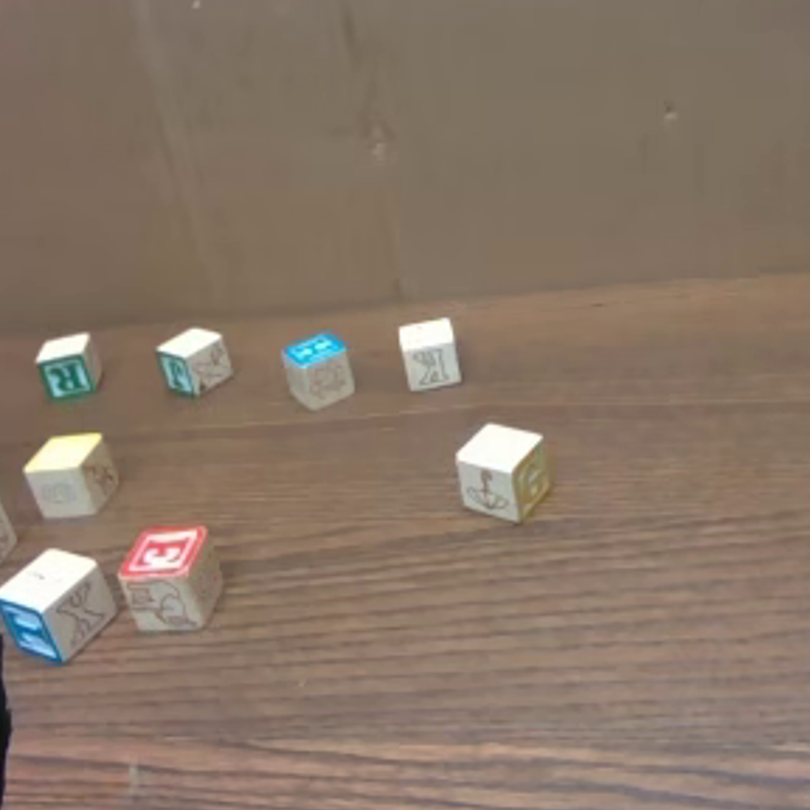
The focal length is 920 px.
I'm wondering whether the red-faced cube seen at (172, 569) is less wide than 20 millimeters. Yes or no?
no
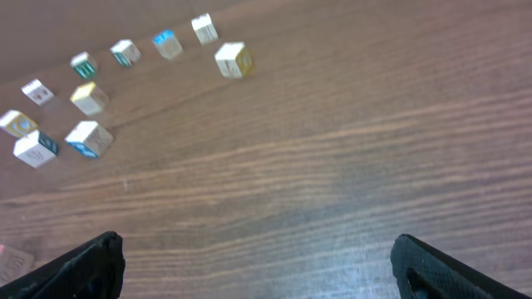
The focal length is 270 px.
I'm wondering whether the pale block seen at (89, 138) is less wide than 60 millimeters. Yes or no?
yes
